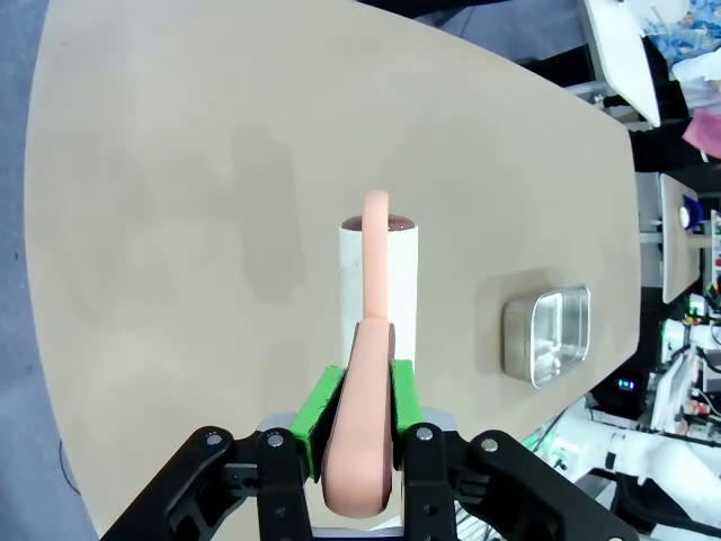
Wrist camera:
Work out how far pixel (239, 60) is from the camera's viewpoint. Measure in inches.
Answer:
Pixel (239, 60) sits about 12.5 inches away.
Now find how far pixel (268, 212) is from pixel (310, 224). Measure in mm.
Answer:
I'd say 42 millimeters.
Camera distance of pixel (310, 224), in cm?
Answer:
That's 36.5 centimeters.
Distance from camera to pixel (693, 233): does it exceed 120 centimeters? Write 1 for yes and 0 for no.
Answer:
1
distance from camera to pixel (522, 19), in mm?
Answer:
About 2056 millimeters from the camera.
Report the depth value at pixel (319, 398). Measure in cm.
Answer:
It's roughly 12.6 centimeters from the lens.
